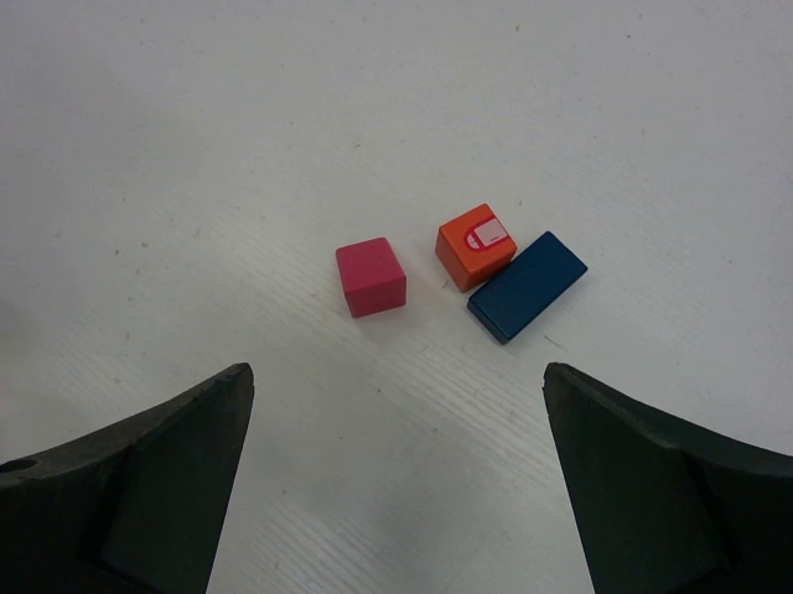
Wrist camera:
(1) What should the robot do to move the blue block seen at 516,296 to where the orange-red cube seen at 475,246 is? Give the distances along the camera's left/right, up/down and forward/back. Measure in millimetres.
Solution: 22 millimeters left, then 24 millimeters up, then 9 millimeters back
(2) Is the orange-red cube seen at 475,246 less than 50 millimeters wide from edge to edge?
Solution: Yes
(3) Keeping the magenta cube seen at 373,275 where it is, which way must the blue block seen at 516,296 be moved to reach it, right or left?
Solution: Left
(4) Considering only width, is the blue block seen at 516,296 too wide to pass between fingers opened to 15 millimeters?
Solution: Yes
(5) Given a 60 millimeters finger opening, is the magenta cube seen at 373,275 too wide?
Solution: No
